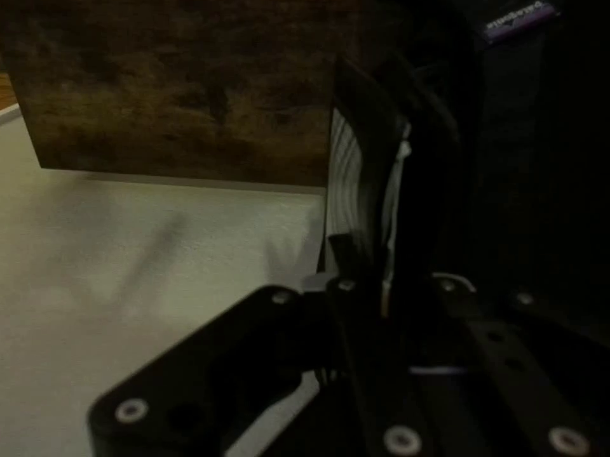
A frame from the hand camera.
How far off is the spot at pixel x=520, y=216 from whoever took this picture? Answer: 0.249 m
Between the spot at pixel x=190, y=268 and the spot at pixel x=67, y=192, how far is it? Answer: 0.306 m
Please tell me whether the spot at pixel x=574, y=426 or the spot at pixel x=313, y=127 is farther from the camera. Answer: the spot at pixel x=313, y=127
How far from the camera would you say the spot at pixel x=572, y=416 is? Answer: 0.077 m
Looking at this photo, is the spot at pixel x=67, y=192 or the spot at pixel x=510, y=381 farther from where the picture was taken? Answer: the spot at pixel x=67, y=192
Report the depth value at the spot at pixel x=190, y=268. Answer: 0.510 m
